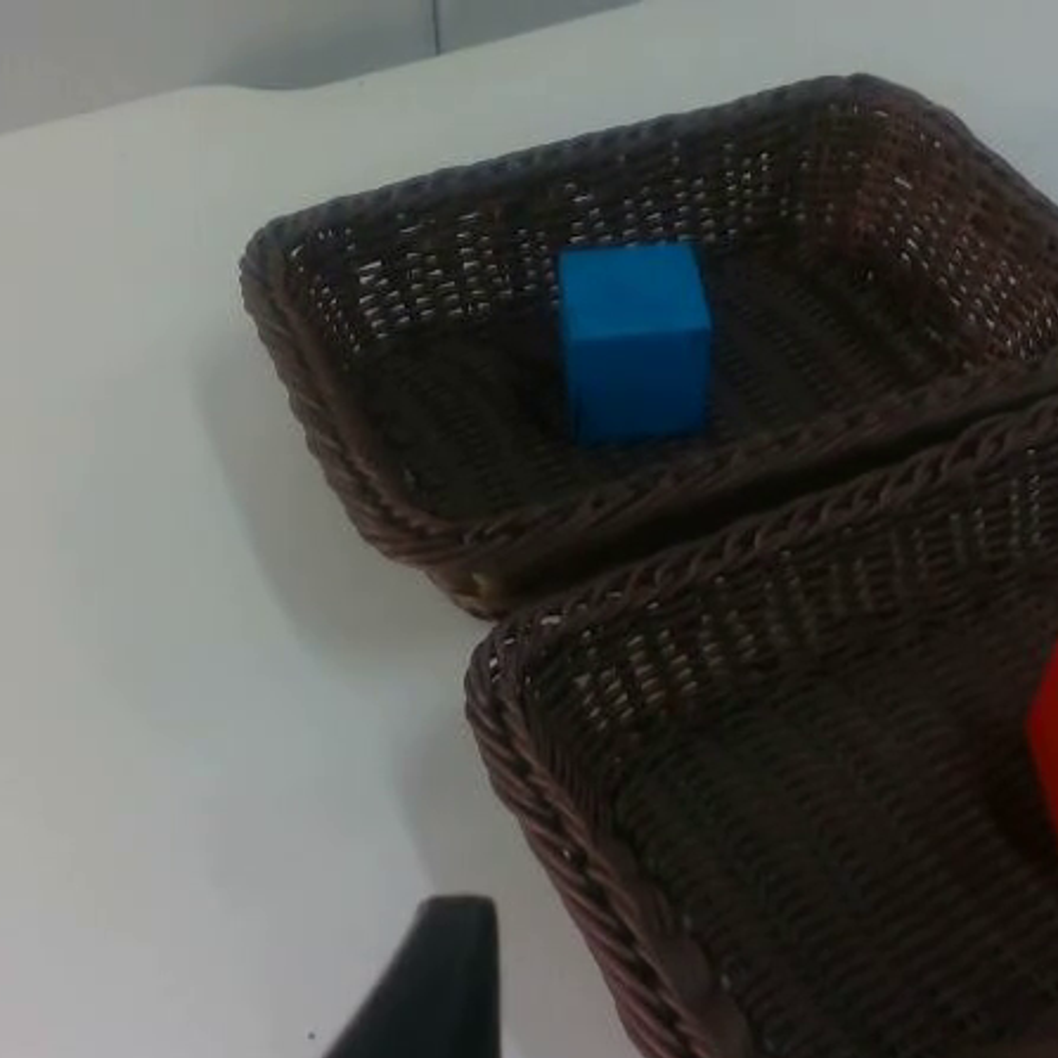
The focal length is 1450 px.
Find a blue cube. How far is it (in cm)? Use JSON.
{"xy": [637, 332], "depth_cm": 50.3}
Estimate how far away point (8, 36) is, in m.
0.680
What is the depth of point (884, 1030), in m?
0.400
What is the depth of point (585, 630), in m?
0.433
